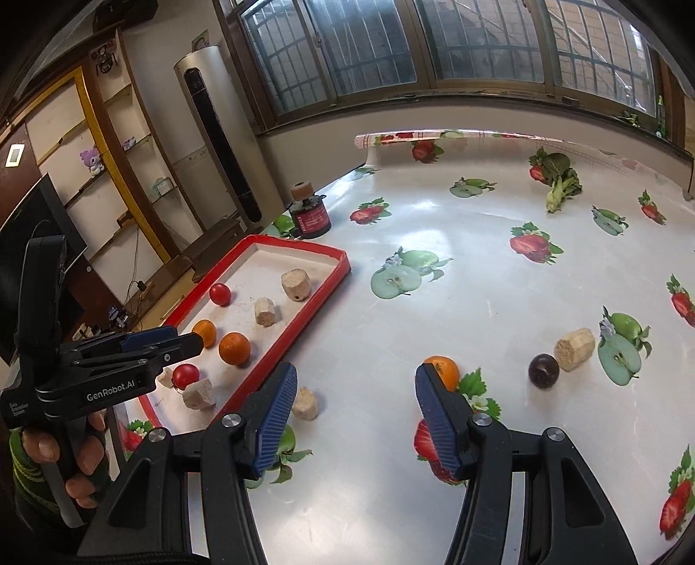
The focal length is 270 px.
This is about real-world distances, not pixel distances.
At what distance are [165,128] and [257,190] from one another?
3.178 ft

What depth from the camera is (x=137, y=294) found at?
1.533 meters

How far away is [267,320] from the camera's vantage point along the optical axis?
29.8 cm

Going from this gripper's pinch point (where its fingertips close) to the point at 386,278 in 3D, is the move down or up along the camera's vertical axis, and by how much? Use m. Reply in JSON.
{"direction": "up", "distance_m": 0.061}

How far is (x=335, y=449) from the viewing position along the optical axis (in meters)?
0.190

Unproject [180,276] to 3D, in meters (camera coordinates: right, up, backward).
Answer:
(-1.166, 0.153, -1.513)

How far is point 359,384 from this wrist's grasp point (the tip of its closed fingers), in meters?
0.105

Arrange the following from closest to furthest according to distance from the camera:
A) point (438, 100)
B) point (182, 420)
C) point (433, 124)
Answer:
point (182, 420) < point (438, 100) < point (433, 124)

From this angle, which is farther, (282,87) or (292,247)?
(282,87)

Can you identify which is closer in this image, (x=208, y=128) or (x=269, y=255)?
(x=269, y=255)

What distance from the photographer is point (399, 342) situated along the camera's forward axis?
0.246 m

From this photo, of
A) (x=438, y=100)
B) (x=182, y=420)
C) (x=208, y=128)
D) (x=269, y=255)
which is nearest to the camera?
(x=182, y=420)

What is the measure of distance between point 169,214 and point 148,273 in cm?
49.6

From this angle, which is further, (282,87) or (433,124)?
(282,87)

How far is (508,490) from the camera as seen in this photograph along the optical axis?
0.045 metres

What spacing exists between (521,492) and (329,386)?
186 millimetres

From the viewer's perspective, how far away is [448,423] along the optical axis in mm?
75

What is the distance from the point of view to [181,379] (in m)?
0.246

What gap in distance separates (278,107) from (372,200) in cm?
194.2

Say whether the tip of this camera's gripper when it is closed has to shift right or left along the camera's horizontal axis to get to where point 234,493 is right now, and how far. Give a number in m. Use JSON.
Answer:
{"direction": "left", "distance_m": 0.030}

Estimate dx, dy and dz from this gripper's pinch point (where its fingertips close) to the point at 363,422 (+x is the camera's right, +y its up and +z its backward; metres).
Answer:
(0.006, -0.063, -0.072)

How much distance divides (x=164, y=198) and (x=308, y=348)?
6.749 feet

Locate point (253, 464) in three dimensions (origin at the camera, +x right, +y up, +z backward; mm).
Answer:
(-28, -46, -60)

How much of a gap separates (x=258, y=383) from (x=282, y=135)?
199.5 cm

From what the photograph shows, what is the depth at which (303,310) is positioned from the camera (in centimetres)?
27.1

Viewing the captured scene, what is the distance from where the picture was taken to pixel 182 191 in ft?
5.124

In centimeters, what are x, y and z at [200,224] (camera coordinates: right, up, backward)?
(-119.9, 58.6, -177.1)
